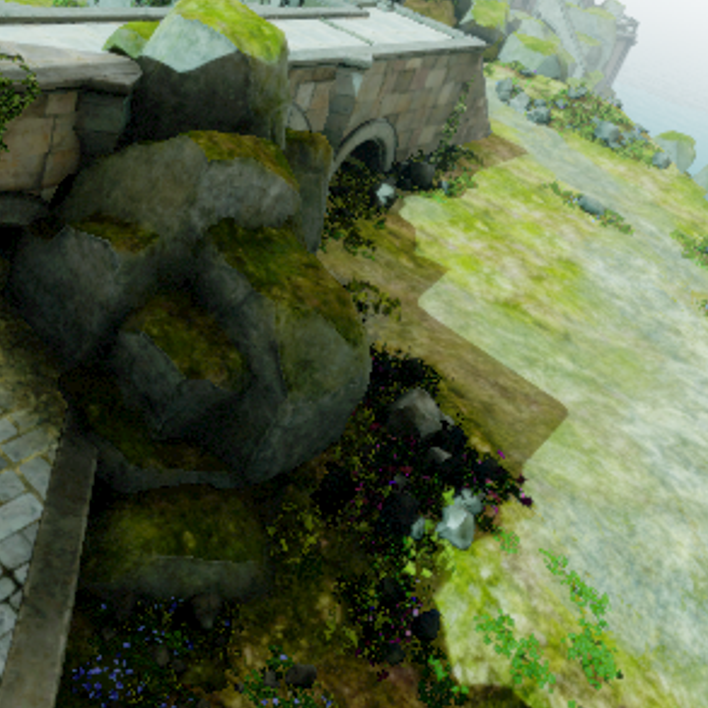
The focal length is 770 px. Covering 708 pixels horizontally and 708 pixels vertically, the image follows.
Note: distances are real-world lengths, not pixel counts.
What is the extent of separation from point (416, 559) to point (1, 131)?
1093 cm

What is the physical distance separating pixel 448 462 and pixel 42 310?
8612mm

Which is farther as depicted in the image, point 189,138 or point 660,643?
point 660,643

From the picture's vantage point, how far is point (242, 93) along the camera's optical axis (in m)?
15.3

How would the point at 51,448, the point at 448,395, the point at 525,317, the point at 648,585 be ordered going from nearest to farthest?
the point at 51,448 → the point at 648,585 → the point at 448,395 → the point at 525,317

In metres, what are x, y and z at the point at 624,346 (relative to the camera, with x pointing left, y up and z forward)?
(-7.48, 0.46, 23.47)

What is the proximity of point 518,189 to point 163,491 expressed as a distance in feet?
71.2

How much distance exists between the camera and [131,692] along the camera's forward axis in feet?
40.7

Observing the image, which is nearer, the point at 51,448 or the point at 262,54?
the point at 51,448

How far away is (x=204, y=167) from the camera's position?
44.8 ft

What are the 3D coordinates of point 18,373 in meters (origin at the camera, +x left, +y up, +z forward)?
(6.53, -0.36, 14.64)

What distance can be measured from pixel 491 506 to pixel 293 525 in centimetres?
394

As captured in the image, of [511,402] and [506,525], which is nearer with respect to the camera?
[506,525]

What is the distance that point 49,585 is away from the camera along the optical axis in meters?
11.8

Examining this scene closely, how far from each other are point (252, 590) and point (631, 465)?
9.37 m

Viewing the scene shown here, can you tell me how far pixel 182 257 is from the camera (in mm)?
14380

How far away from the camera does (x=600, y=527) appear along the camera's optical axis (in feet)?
56.3

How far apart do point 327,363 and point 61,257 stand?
224 inches

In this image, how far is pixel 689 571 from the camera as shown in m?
17.2

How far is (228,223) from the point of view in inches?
568

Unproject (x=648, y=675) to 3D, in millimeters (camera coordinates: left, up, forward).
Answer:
(-4868, -5228, 15461)

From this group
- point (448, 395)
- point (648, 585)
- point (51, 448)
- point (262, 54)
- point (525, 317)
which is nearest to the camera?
point (51, 448)

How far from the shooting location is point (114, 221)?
14650mm
